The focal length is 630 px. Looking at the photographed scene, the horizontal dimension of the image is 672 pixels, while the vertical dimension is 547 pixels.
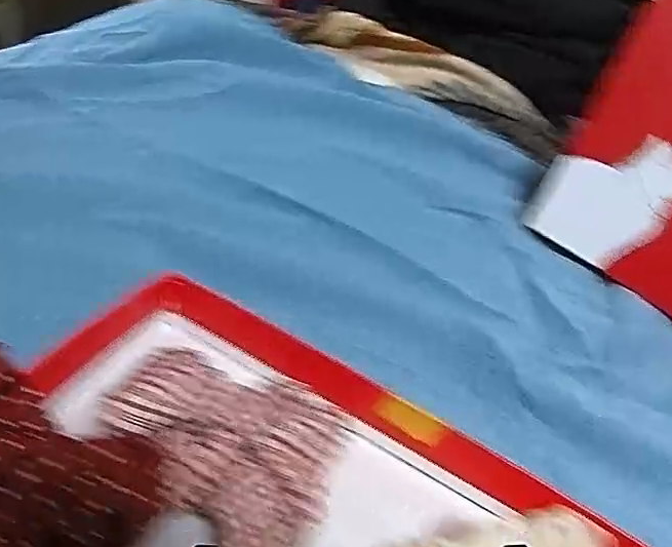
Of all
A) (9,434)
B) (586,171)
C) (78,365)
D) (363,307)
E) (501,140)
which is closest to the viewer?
(9,434)

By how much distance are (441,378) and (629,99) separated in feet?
0.912

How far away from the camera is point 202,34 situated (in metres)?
0.566

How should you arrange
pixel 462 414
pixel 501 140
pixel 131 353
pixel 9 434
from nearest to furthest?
pixel 9 434, pixel 131 353, pixel 462 414, pixel 501 140

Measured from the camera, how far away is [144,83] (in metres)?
0.505

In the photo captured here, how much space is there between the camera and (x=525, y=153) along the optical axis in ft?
1.795

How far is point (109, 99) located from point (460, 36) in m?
0.360

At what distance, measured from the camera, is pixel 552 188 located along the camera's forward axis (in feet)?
1.509

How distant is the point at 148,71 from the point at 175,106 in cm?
6.4

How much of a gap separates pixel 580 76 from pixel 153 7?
0.441 metres

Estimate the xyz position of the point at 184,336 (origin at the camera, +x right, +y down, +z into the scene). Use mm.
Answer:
(-69, 27, 279)

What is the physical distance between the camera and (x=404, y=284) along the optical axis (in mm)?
360

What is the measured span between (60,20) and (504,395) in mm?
953

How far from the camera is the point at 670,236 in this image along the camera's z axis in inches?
16.80

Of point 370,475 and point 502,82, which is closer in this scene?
point 370,475

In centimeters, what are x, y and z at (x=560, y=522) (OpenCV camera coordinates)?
(8.7, 9.4, 21.8)

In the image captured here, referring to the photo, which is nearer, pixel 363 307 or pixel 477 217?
pixel 363 307

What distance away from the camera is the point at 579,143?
447 millimetres

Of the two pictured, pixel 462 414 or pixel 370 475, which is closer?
pixel 370 475

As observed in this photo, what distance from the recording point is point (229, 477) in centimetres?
19.5

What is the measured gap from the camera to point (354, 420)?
25.9 centimetres

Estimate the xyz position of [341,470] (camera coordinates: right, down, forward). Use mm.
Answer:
(2, 78, 242)

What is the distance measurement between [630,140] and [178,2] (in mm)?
452
